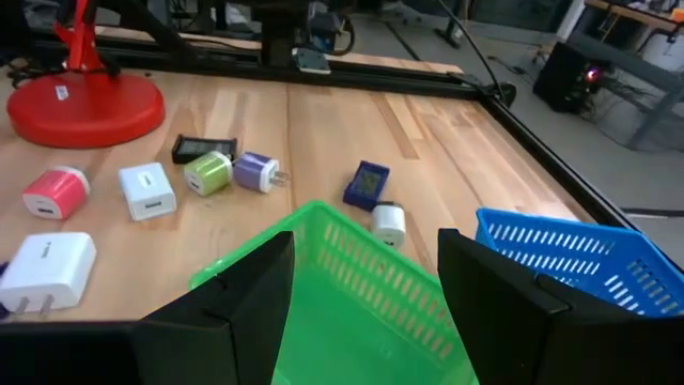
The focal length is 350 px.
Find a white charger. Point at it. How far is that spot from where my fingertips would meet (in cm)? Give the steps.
Where the fingertips would meet: at (374, 248), depth ≈ 10.9 cm
White charger: at (44, 279), depth ≈ 21.3 cm
Forward = object depth − fingertip depth = 21.3 − 10.9 = 10.4 cm
Right of the fingertips ≈ -19.4 cm
Down from the fingertips ≈ 3.8 cm
Distance = √(forward² + right² + down²) = √(10.4² + (-19.4)² + 3.8²) = 22.3 cm
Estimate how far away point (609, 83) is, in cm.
294.0
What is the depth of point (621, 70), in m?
2.899
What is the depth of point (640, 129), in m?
2.670
